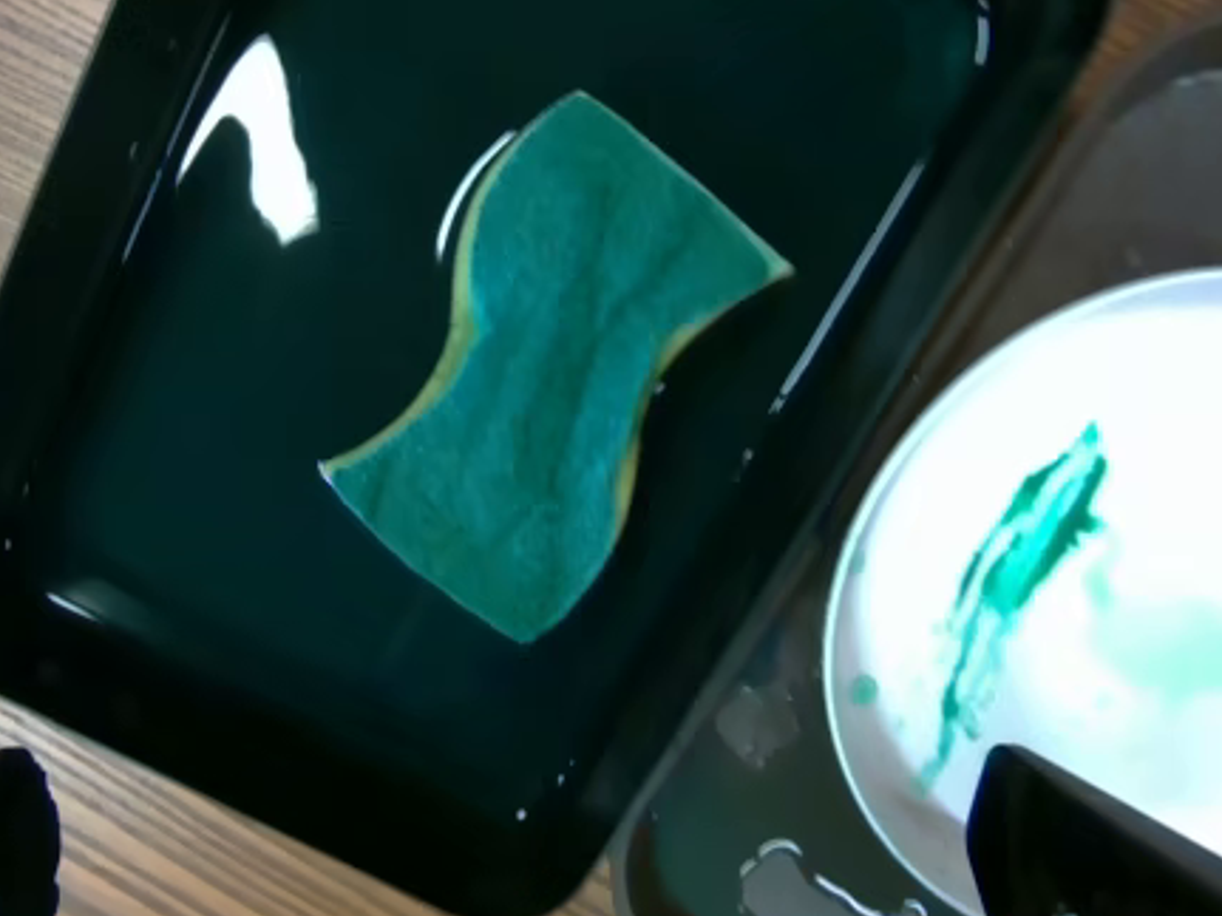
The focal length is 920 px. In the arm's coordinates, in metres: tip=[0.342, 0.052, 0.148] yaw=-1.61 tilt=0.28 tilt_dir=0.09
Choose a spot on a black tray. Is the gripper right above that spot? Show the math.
Black tray: pixel (146, 579)
Going straight down, the gripper lands at: (528, 520)
Gap right in the image ≈ -0.107 m
Gap up in the image ≈ -0.027 m
Image right, in the arm's axes = (cos(yaw), sin(yaw)) = (cos(-1.61), sin(-1.61)) = (-0.039, -0.999)
Image up, in the arm's axes = (-sin(yaw), cos(yaw)) = (0.999, -0.039)
Move = gap right * image right + gap up * image up = -0.107 * (-0.039, -0.999) + (-0.027) * (0.999, -0.039) = (-0.023, 0.108) m
New position = tip + move = (0.342, 0.052) + (-0.023, 0.108) = (0.319, 0.160) m
Distance to move = sqrt((-0.023)^2 + 0.108^2) = 0.110 m
Lined up (within 0.02 m)? 0.110 >= 0.02, so no
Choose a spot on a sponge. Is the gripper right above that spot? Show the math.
Sponge: pixel (611, 259)
Going straight down, the gripper lands at: (528, 520)
Gap right in the image ≈ 0.018 m
Gap up in the image ≈ 0.061 m
Image right, in the arm's axes = (cos(yaw), sin(yaw)) = (cos(-1.61), sin(-1.61)) = (-0.039, -0.999)
Image up, in the arm's axes = (-sin(yaw), cos(yaw)) = (0.999, -0.039)
Move = gap right * image right + gap up * image up = 0.018 * (-0.039, -0.999) + 0.061 * (0.999, -0.039) = (0.060, -0.020) m
New position = tip + move = (0.342, 0.052) + (0.060, -0.020) = (0.402, 0.032) m
Distance to move = sqrt(0.060^2 + (-0.020)^2) = 0.063 m
Lined up (within 0.02 m)? 0.063 >= 0.02, so no
